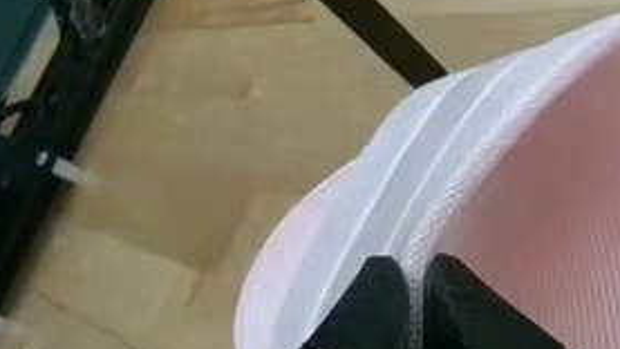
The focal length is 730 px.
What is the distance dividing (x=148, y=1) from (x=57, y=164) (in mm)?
139

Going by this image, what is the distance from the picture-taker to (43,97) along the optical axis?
20.94 inches

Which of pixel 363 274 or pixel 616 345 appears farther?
pixel 616 345

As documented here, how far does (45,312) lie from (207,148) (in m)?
0.147

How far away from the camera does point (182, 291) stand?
0.364 m

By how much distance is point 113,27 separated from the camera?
0.524 meters

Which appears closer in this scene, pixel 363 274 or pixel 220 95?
pixel 363 274

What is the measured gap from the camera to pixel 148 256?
0.397 meters

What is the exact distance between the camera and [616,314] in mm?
151

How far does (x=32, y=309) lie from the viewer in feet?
1.495

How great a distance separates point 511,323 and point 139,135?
0.406 meters

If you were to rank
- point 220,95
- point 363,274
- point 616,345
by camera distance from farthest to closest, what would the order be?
point 220,95
point 616,345
point 363,274

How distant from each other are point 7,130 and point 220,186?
0.252 m

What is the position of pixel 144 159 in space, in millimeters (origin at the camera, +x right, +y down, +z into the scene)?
(-100, -9, 446)

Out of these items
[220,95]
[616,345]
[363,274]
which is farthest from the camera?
[220,95]

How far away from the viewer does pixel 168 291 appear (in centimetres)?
37.1

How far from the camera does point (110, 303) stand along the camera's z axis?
1.319 feet

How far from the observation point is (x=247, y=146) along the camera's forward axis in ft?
1.249

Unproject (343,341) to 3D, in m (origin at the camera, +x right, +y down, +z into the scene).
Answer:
(0.004, 0.017, 0.075)

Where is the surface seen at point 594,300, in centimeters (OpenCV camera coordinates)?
(6.1, 2.7, 15.2)

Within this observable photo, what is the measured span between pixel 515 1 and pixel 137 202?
24.4 centimetres

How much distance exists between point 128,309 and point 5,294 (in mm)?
143
